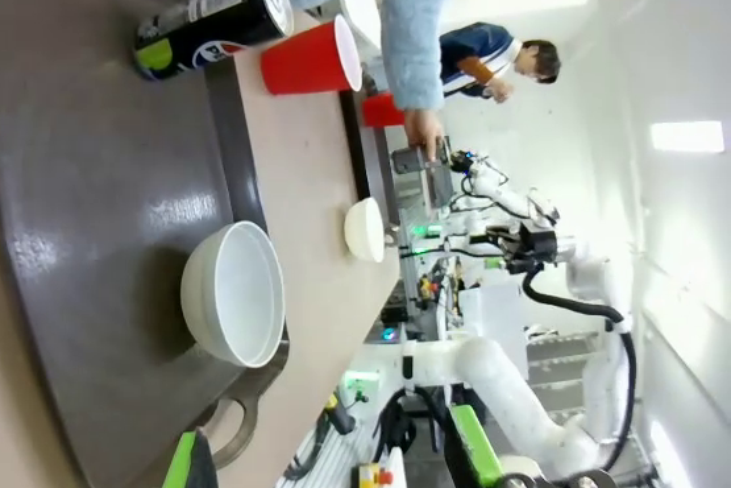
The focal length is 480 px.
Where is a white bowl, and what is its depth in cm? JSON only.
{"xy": [364, 220], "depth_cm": 77.3}
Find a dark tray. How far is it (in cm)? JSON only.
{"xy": [120, 168], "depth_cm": 30.8}
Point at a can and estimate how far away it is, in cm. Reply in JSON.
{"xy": [196, 33], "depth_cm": 30.1}
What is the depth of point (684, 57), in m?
2.127
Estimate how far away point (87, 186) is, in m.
0.276
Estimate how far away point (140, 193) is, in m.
0.324
